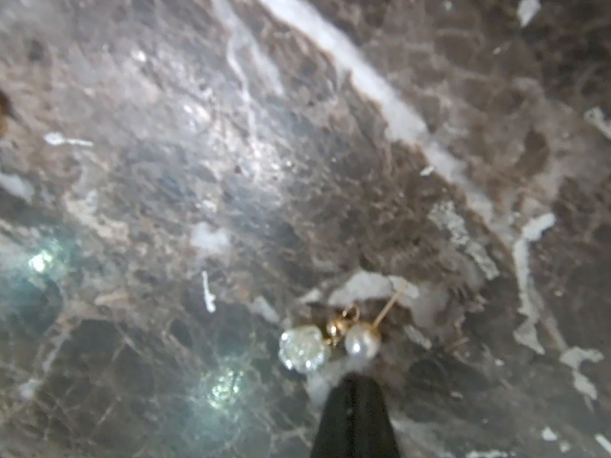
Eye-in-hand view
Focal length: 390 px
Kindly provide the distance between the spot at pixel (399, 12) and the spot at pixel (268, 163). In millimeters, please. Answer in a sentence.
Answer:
Going straight from the spot at pixel (399, 12) to the spot at pixel (268, 163) covers 37 mm.
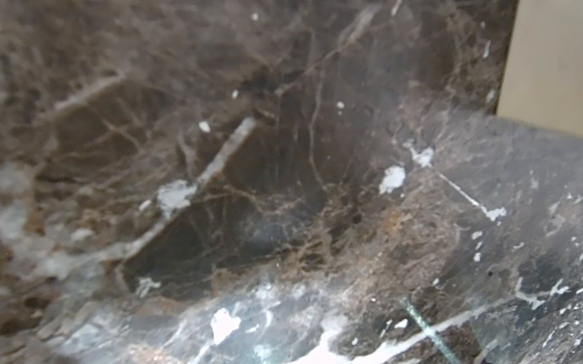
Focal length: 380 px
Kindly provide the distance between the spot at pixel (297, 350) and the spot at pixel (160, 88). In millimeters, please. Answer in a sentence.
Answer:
Going straight from the spot at pixel (297, 350) to the spot at pixel (160, 88) covers 86 mm.
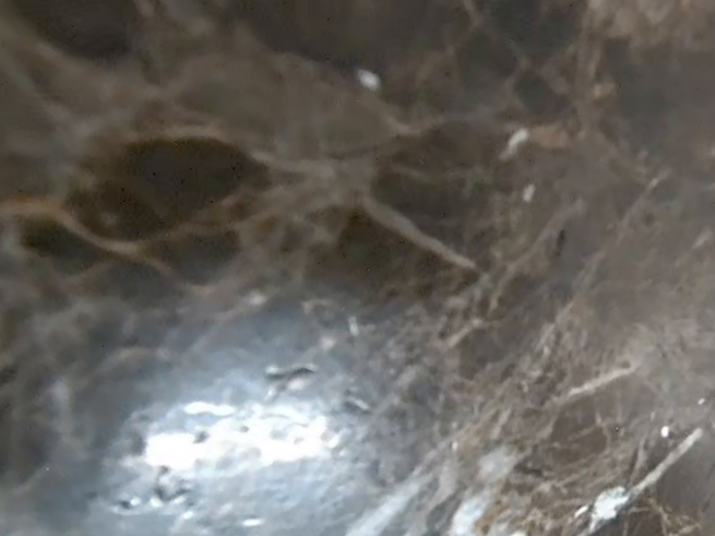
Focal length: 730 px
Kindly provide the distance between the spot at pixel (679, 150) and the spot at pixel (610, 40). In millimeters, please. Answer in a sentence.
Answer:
Going straight from the spot at pixel (679, 150) to the spot at pixel (610, 40) covers 21 mm.
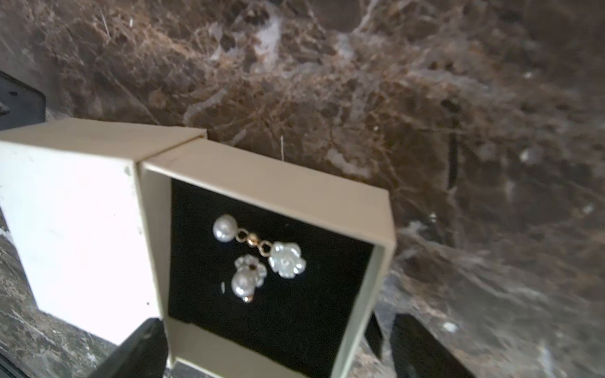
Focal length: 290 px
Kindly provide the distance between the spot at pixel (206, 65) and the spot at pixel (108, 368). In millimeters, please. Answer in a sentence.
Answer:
Going straight from the spot at pixel (206, 65) to the spot at pixel (108, 368) covers 91 mm.
